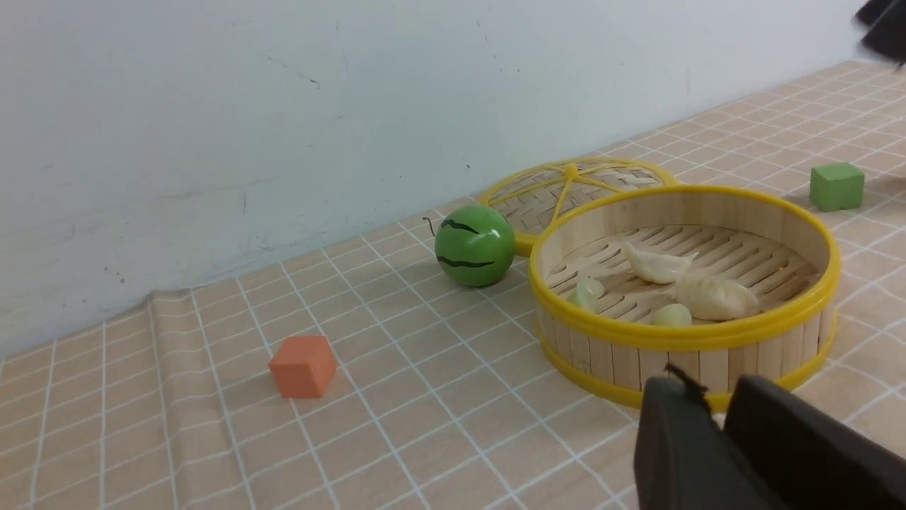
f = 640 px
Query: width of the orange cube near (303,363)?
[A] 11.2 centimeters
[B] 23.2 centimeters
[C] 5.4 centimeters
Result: C
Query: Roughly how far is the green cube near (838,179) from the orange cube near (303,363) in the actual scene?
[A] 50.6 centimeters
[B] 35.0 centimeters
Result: A
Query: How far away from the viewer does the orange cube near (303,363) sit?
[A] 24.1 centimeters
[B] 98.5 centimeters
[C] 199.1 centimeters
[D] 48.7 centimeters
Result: D
